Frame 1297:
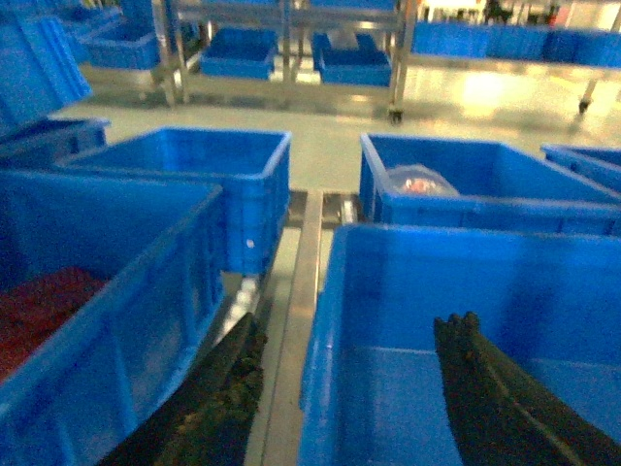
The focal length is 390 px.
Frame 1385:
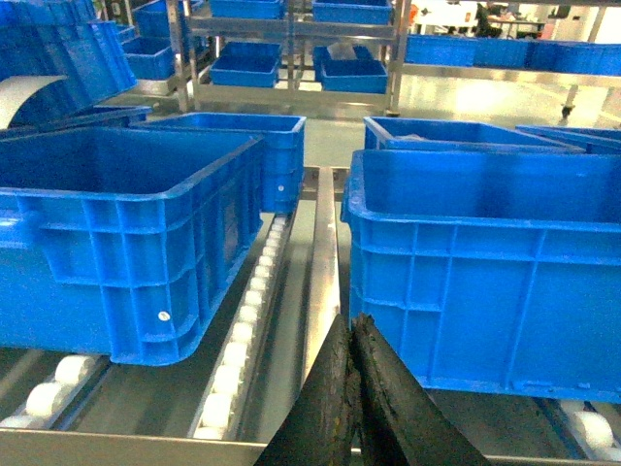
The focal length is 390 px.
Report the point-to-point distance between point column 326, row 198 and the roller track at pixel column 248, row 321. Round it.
0.44 meters

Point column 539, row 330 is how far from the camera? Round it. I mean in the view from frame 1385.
0.31 meters

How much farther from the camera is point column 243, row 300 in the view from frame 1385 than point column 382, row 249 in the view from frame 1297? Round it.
0.08 meters

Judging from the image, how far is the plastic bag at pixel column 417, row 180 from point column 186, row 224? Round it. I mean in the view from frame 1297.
0.46 meters

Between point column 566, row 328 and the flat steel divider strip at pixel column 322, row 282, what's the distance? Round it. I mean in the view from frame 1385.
0.28 meters

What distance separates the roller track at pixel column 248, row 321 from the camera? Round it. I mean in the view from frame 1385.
0.45 meters

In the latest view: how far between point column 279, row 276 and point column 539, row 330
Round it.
0.36 meters

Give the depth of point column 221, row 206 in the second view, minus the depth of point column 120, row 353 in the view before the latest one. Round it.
0.16 meters

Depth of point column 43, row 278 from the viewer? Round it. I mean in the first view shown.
0.55 meters

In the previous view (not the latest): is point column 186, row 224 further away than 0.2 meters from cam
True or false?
true

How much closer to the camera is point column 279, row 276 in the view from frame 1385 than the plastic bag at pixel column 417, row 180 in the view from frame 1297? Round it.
0.14 meters

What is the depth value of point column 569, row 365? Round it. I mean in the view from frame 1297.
0.45 meters

